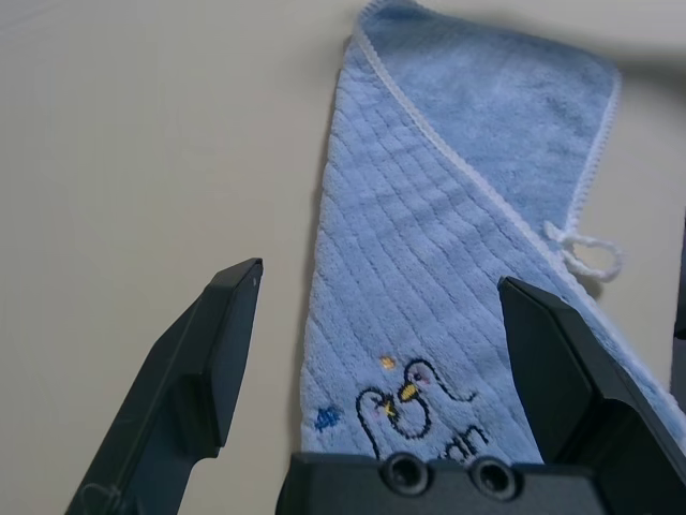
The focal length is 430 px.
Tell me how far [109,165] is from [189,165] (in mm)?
60

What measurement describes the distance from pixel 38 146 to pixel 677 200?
18.50 inches

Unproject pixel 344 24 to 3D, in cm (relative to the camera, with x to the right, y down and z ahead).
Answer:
(0.1, -21.6, 38.5)

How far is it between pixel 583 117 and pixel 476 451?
10.54 inches

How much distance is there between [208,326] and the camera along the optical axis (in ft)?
0.29

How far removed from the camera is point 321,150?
1.044ft

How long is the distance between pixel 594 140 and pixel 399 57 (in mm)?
171

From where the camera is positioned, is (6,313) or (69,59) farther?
(69,59)

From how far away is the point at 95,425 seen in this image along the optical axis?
0.24 meters

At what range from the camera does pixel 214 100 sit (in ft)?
1.09

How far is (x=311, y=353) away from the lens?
247 mm

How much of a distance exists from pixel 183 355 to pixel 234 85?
31.1 cm

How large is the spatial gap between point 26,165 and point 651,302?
44.3cm

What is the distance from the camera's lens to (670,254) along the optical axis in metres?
0.28

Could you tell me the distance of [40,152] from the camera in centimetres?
31.2

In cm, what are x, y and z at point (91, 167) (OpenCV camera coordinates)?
(-18.6, -6.8, 31.1)

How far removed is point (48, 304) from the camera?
0.27m

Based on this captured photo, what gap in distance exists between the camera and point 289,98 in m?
0.33

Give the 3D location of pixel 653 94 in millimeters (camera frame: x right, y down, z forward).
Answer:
(253, -134, 342)
